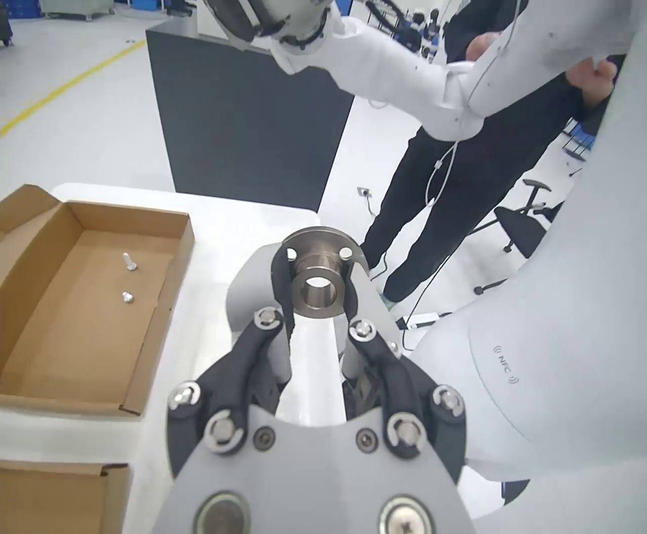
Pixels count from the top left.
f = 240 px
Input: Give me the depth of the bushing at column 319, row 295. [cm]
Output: about 14.2 cm
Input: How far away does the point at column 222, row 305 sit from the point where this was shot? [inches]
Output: about 16.6 in
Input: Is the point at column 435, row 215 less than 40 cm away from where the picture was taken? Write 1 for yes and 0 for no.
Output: 0
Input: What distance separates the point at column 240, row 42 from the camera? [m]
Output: about 0.181 m
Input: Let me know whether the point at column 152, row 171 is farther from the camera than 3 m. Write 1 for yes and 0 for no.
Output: 0
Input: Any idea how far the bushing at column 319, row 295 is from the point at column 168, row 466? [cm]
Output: about 32.2 cm
